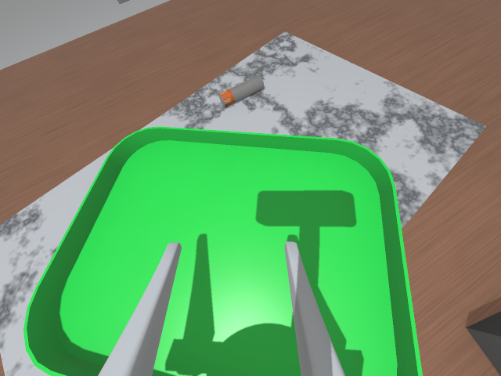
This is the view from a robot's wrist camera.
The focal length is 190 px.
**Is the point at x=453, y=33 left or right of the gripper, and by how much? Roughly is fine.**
0.26 m right

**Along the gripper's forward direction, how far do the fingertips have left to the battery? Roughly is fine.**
0.16 m

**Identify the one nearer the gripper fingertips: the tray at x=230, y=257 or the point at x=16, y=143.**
the tray

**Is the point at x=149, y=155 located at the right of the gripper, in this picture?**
no

